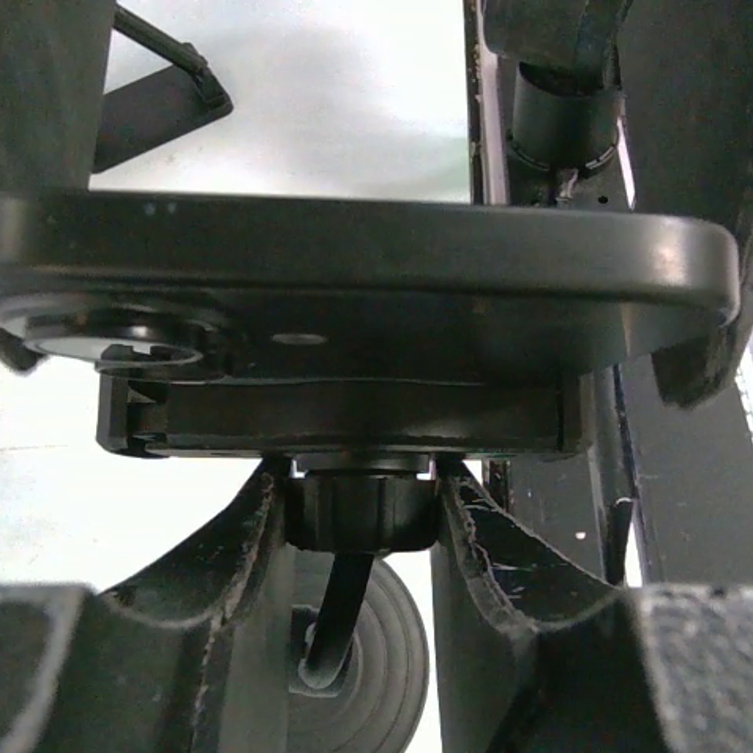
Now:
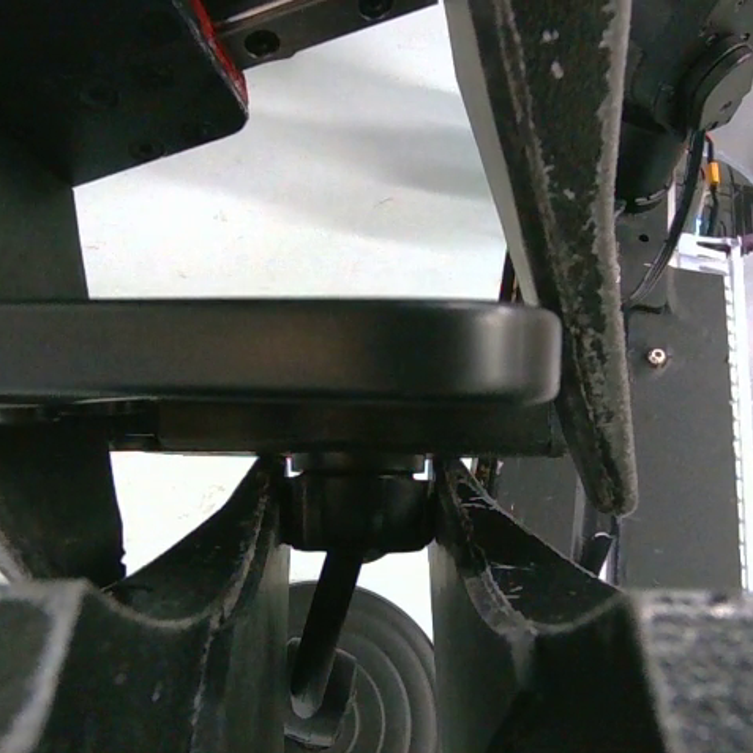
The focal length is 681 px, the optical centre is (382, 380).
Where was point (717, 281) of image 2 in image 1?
hidden
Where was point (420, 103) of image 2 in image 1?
[361, 125]
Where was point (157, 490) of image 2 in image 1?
hidden
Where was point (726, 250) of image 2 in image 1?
hidden
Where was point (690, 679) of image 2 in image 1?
on the gripper
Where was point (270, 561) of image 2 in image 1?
on the gripper
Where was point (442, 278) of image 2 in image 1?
hidden
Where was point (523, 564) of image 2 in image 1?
on the gripper
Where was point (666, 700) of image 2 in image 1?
on the gripper
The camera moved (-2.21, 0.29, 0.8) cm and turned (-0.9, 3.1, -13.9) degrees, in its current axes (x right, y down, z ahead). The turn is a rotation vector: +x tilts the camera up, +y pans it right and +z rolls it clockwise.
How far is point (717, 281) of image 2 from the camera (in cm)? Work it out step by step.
In image 1: hidden, so can't triangulate
Depth by eye ≈ 39.6 cm
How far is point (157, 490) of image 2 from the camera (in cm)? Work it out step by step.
In image 1: hidden, so can't triangulate
Depth by eye ≈ 31.6 cm
